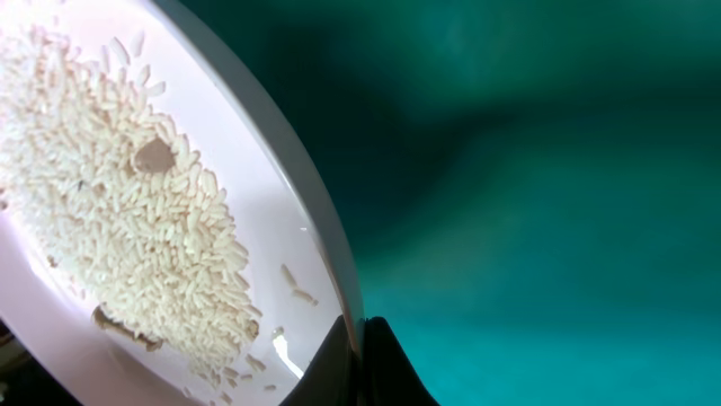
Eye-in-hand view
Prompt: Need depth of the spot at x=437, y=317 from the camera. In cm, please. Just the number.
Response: 16.1

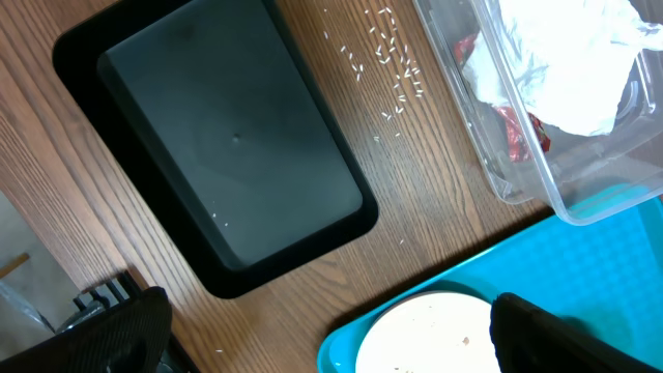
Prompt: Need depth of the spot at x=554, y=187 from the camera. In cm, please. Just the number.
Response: 24.8

